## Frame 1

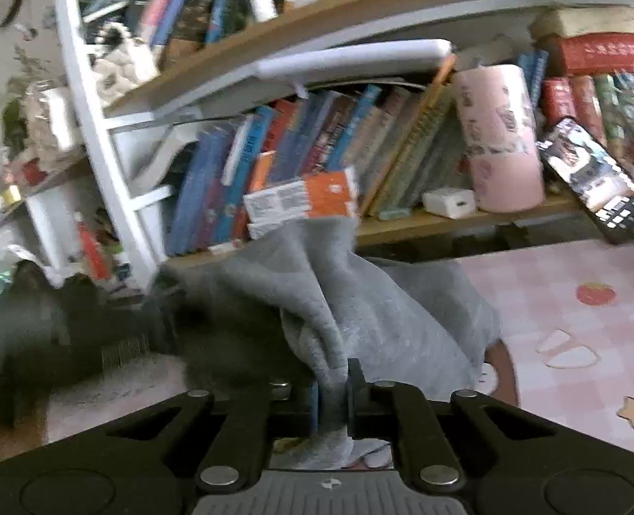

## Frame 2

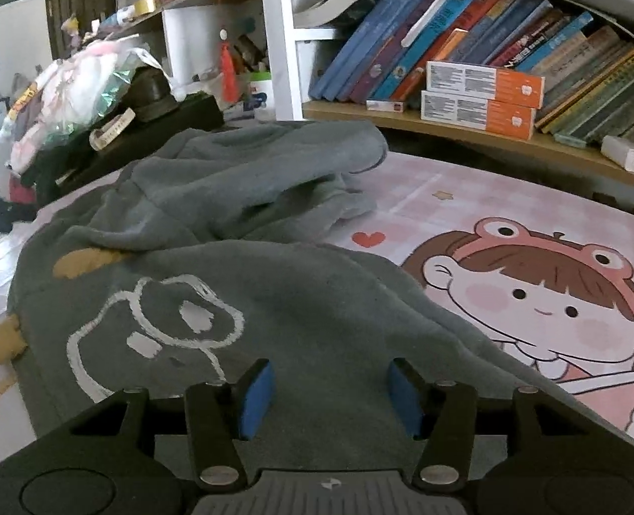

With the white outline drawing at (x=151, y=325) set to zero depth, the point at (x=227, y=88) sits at 17 inches.
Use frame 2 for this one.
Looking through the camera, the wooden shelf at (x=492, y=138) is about 16 inches away.
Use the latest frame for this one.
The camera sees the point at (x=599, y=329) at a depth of 7 inches.
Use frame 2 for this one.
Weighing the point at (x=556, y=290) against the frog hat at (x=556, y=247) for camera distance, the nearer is the point at (x=556, y=290).
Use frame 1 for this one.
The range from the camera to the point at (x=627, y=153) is 14 inches.
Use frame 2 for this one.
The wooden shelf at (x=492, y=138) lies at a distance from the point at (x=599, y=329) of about 11 inches.
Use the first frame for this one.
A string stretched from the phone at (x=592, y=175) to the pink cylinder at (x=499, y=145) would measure 5 inches.
